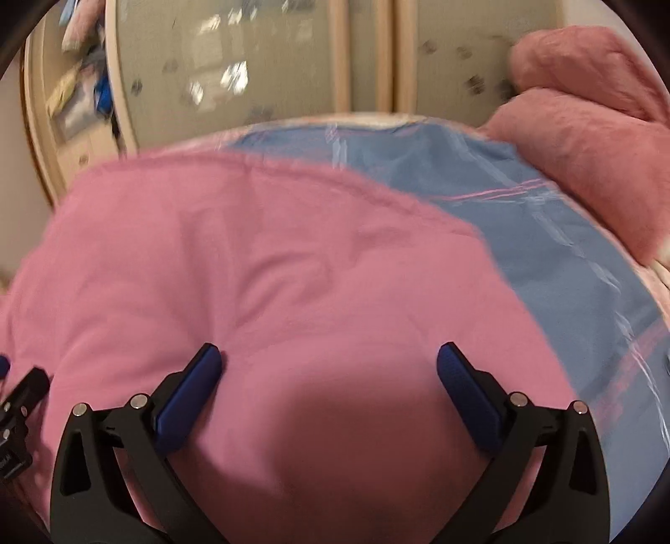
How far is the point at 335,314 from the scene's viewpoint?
12.9cm

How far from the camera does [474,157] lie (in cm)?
44.4

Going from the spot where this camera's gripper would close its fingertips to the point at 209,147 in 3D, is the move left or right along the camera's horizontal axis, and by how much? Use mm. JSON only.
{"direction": "left", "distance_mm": 322}

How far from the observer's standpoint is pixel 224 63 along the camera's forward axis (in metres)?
0.548

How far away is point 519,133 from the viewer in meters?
0.470

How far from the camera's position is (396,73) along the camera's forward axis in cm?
64.7

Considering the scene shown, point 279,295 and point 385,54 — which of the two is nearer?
point 279,295

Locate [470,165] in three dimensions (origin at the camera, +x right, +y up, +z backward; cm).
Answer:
(26.6, 20.4, -41.3)

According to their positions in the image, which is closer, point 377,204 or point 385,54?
point 377,204

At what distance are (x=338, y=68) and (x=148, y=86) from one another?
63.8 centimetres

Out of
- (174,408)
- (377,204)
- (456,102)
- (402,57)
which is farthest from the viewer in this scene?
(456,102)

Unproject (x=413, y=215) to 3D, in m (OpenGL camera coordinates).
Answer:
(0.063, 0.043, -0.187)

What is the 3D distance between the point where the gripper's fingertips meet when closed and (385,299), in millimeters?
37

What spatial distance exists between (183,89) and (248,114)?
256mm

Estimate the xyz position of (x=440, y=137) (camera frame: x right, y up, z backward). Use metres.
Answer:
(0.251, 0.310, -0.496)

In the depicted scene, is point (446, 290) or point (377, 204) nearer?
point (446, 290)

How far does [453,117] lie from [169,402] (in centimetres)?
104.2

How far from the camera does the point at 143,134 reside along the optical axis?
64.0 centimetres

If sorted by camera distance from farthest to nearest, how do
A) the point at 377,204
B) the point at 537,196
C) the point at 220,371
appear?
the point at 537,196, the point at 377,204, the point at 220,371

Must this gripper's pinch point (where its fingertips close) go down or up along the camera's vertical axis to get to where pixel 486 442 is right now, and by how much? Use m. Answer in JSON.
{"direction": "down", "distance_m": 0.020}

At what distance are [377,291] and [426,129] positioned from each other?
551 millimetres

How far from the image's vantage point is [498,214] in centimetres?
29.3

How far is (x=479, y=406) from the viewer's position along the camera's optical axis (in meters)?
0.070

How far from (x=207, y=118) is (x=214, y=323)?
0.839 meters

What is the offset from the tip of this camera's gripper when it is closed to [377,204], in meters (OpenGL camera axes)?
(0.034, 0.087, -0.059)

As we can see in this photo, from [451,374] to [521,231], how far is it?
0.280 m

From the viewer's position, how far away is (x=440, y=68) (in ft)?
2.002
